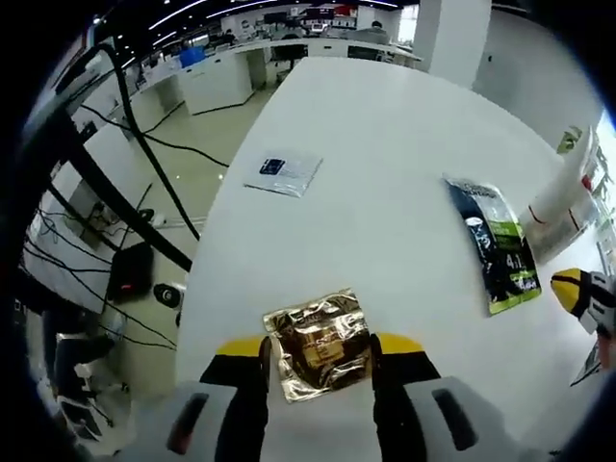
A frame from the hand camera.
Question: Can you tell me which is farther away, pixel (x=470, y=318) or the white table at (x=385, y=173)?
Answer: My answer is the white table at (x=385, y=173).

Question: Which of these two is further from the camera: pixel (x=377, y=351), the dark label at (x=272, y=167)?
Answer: The dark label at (x=272, y=167), by depth.

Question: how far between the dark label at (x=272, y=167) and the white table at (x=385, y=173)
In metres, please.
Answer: My estimate is 0.114 metres.

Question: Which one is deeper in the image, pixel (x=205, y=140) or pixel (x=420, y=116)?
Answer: Pixel (x=205, y=140), I'd say.

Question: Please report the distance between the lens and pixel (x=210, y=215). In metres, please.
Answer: 0.167 metres.

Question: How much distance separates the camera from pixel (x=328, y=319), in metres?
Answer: Depth: 0.125 metres.

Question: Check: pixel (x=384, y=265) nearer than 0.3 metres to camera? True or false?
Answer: True.

